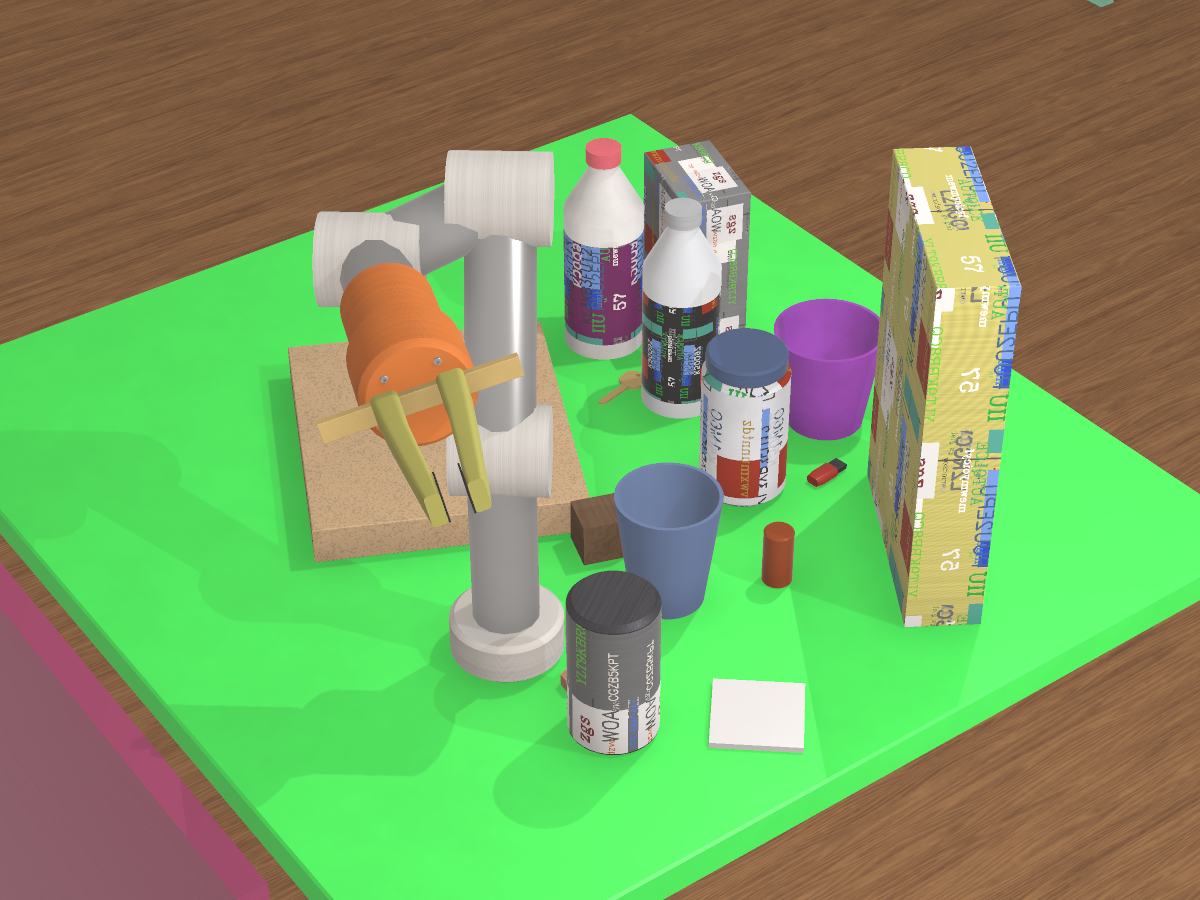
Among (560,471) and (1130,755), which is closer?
(560,471)

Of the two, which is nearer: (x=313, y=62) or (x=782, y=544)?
(x=782, y=544)

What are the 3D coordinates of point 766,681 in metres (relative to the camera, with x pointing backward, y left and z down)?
(-1.781, -0.122, 0.169)

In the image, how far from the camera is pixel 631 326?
6.905 ft

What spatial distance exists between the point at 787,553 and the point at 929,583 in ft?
0.368

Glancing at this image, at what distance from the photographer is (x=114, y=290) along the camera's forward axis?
3881 millimetres

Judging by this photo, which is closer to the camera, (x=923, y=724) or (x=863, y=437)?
(x=923, y=724)

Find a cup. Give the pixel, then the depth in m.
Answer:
(829,365), 1.959 m

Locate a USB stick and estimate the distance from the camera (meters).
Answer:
(826, 472), 1.972 meters

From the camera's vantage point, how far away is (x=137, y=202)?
4093mm

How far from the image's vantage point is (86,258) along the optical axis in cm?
395.6

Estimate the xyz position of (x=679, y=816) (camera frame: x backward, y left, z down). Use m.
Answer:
(-1.680, -0.055, 0.252)

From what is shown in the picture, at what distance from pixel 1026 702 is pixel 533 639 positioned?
1.480 metres

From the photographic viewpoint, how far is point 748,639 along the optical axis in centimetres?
182.5

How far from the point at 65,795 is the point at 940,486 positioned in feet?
2.122

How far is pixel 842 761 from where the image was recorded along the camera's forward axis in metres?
1.722

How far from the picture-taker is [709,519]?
1785 millimetres

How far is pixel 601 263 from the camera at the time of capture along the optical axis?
2055 millimetres

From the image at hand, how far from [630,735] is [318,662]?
0.252 m
